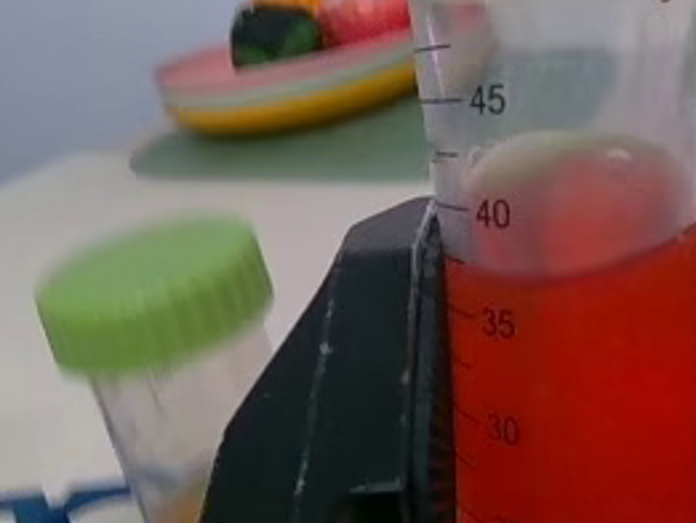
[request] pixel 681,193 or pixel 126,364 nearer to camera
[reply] Pixel 681,193.
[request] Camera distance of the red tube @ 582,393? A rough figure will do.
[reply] 86 mm.
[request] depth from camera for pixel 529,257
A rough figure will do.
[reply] 83 mm.
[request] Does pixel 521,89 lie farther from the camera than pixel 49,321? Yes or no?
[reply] No.
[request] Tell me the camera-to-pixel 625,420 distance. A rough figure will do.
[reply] 87 mm.
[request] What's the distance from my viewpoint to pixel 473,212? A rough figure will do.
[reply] 85 mm.
